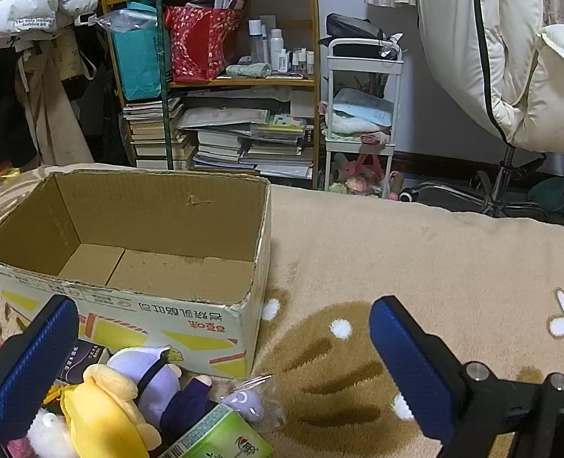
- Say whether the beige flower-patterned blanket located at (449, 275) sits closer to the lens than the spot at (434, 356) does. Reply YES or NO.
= NO
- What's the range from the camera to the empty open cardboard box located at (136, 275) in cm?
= 35.3
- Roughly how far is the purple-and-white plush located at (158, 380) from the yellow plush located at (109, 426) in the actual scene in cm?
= 6.6
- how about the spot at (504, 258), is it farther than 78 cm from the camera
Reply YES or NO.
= NO
